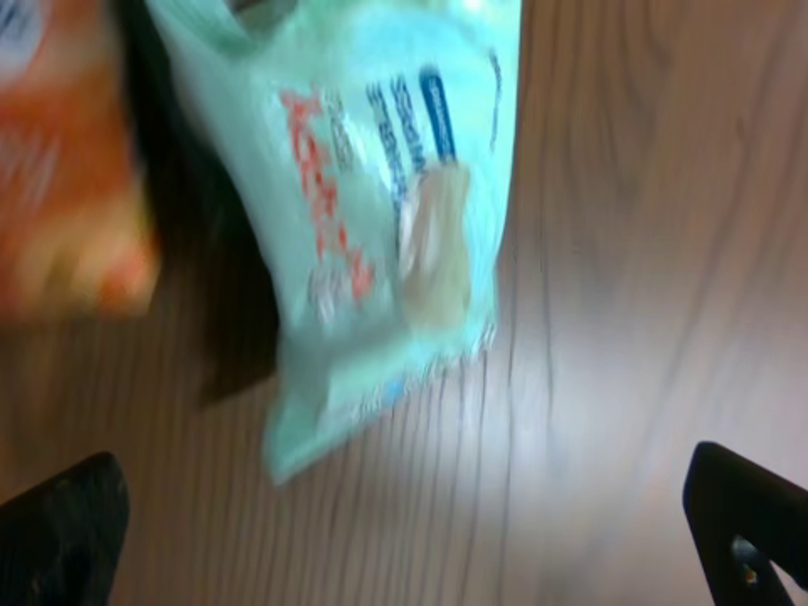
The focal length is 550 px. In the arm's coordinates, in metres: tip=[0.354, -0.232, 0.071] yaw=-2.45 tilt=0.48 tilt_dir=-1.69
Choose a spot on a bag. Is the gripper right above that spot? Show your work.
Bag: pixel (7, 233)
Spot straight below the gripper: (304, 384)
Offset right in the picture: about -0.070 m
Offset up in the picture: about 0.046 m
Picture right, in the arm's axes = (cos(yaw), sin(yaw)) = (cos(-2.45), sin(-2.45)) = (-0.770, -0.638)
Picture up, in the arm's axes = (-sin(yaw), cos(yaw)) = (0.638, -0.770)
Move = offset right * picture right + offset up * picture up = -0.070 * (-0.770, -0.638) + 0.046 * (0.638, -0.770) = (0.083, 0.009) m
New position = tip + move = (0.354, -0.232) + (0.083, 0.009) = (0.437, -0.223) m
Length of the move = sqrt(0.083^2 + 0.009^2) = 0.083 m
Lined up (within 0.02 m)? 0.083 >= 0.02, so no
